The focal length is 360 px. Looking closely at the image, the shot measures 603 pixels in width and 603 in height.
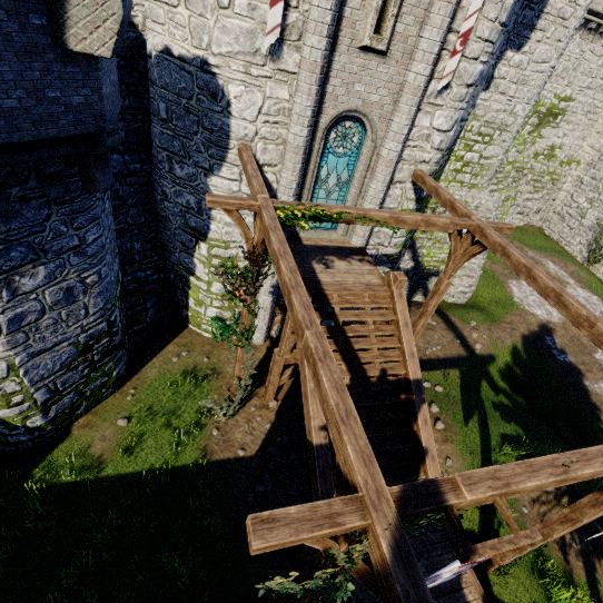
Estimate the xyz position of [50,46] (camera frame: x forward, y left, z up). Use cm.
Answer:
(572, 393, 399)

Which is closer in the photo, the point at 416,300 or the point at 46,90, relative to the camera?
the point at 46,90

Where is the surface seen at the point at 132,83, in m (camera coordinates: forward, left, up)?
(11.15, 5.16, 6.66)

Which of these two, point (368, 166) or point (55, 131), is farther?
point (368, 166)

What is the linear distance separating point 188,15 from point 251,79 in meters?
1.99

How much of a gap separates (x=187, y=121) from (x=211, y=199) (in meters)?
4.55

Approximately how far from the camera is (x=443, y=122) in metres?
11.1

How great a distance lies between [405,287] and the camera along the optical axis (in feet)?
60.8

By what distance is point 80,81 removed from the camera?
20.7 ft

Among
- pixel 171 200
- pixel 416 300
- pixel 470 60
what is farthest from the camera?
pixel 416 300

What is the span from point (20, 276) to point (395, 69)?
10381 millimetres

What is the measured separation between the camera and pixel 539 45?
1360cm

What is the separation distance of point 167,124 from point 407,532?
41.5 feet

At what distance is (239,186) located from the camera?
1083 centimetres

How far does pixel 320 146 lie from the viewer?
416 inches

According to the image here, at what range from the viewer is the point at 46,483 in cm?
955

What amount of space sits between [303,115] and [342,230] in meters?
4.30

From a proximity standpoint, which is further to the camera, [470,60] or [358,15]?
[470,60]

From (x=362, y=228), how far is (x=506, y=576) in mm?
10626

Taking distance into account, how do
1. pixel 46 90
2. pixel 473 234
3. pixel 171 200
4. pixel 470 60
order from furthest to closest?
1. pixel 171 200
2. pixel 470 60
3. pixel 473 234
4. pixel 46 90

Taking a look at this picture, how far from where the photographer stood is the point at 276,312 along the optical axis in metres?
14.4

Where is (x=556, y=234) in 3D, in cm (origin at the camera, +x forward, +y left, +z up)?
(2970, -2130, 559)

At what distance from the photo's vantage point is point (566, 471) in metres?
3.88
